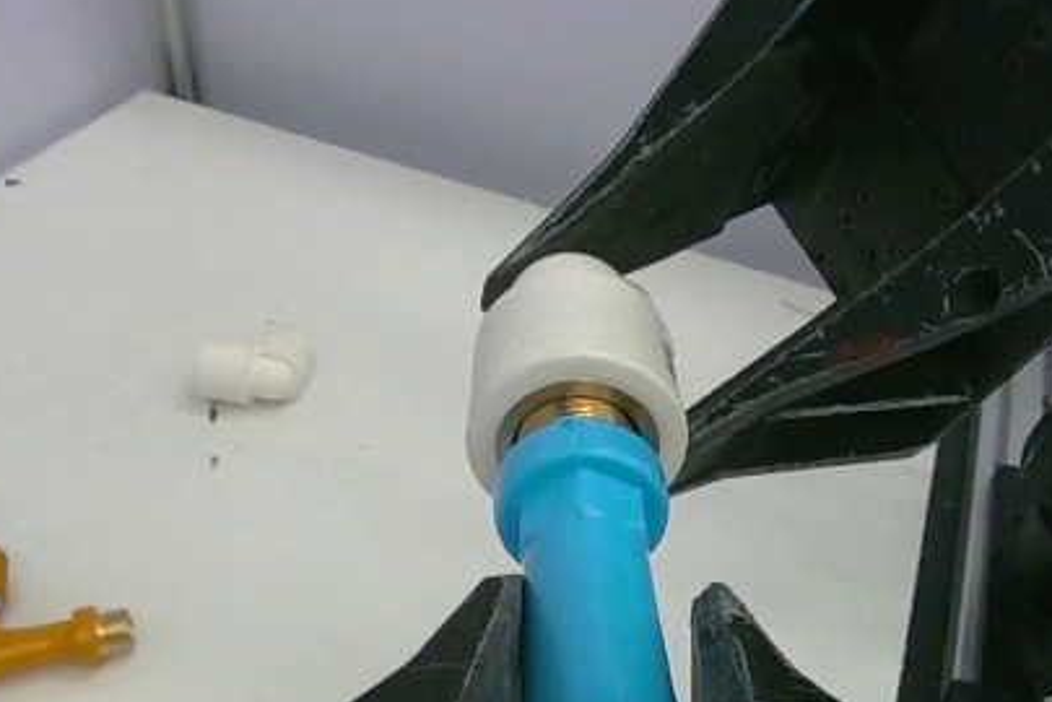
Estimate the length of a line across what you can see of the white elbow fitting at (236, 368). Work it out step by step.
Actual size ≈ 6.8 cm
Edges: (194, 372), (314, 363)
Size in pixels = √((314 - 194)² + (372 - 363)²) = 120 px
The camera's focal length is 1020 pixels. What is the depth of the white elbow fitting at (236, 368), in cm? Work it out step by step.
Depth = focal length · actual size / size in pixels = 1020 · 6.8 / 120 = 57.8 cm
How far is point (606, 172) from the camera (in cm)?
19.7
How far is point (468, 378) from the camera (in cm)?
65.6
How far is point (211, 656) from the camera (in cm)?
48.4
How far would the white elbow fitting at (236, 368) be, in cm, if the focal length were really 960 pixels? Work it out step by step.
Depth = focal length · actual size / size in pixels = 960 · 6.8 / 120 = 54.4 cm
